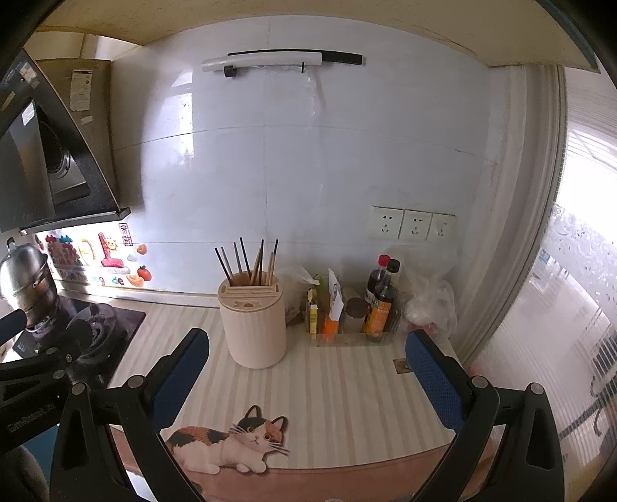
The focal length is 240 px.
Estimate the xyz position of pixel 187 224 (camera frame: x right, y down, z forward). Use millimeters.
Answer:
(-325, -104, 572)

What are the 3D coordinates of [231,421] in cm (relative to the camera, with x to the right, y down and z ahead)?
(-16.7, 34.4, 41.2)

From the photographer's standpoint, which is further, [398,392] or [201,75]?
[398,392]

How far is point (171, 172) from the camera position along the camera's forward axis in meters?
0.49

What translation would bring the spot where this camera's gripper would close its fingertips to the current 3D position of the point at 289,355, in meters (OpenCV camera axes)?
(-0.053, 0.203, 0.455)

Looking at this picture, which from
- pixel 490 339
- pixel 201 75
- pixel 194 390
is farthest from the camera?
pixel 490 339

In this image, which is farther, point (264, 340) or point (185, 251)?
point (185, 251)

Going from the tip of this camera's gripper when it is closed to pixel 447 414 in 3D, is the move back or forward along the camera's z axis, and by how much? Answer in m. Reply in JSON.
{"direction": "back", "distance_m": 0.065}

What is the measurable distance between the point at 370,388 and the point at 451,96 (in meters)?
0.75

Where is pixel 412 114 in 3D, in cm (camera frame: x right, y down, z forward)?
(24.1, -34.5, 43.7)

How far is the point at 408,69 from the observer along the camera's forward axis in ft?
1.22

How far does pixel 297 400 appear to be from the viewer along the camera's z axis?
475 mm

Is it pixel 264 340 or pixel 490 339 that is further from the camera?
pixel 490 339

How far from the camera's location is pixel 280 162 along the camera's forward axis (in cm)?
50.1

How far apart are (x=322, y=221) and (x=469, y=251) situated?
0.45m

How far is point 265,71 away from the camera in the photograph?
1.250ft

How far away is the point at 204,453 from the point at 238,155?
0.66 m

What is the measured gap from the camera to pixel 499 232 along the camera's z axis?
1.531ft

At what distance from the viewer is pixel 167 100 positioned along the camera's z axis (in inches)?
15.31

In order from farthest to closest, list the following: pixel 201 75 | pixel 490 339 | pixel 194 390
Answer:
pixel 490 339 → pixel 194 390 → pixel 201 75

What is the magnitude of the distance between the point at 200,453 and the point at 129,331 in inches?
17.92

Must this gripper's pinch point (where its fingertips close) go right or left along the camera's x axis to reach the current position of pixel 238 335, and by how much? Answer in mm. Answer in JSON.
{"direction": "left", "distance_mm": 151}

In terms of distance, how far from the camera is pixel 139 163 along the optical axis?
0.47 meters

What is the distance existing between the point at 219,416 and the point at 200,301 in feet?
1.26

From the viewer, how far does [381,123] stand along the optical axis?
45.4cm

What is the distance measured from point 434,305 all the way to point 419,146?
400mm

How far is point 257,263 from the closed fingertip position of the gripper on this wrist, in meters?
0.41
